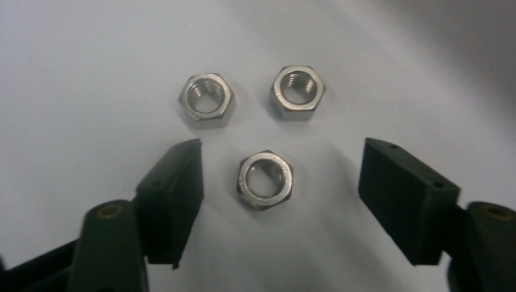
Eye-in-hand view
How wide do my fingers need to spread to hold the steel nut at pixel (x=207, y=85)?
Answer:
21 mm.
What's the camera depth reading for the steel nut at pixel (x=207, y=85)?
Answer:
114 mm.
